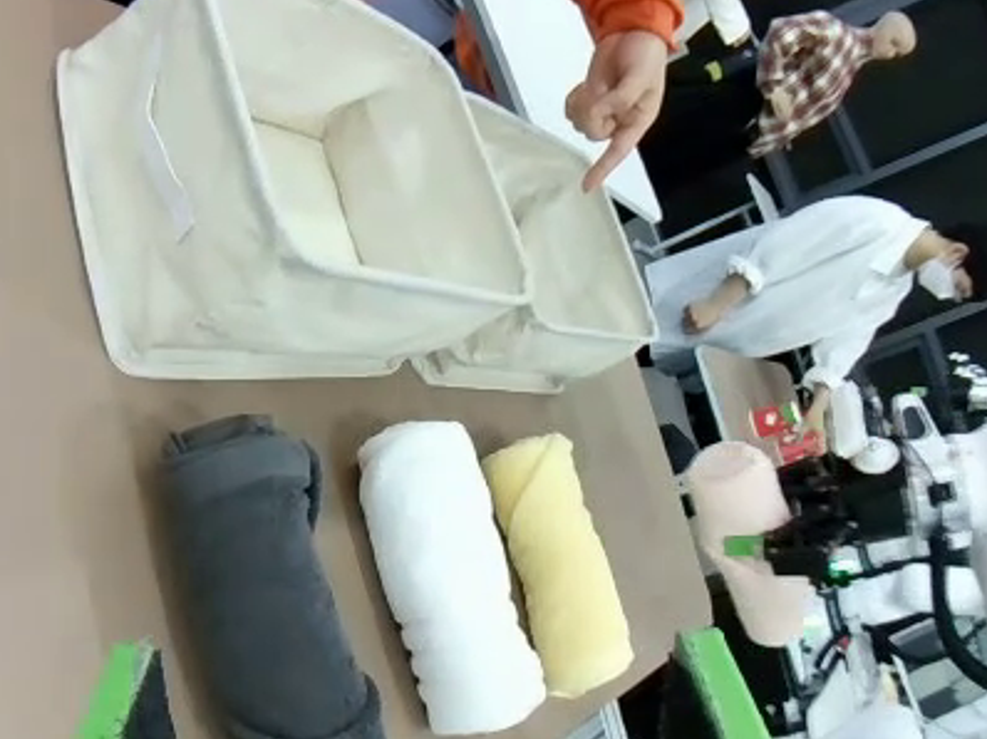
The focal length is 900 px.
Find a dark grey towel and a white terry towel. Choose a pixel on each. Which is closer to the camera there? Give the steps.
Dark grey towel: pixel (298, 705), depth ≈ 41.8 cm
White terry towel: pixel (425, 497), depth ≈ 57.2 cm
Comparison: 41.8 < 57.2
Closer to the camera: dark grey towel
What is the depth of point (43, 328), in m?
0.443
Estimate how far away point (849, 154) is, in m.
3.874
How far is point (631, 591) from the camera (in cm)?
93.1
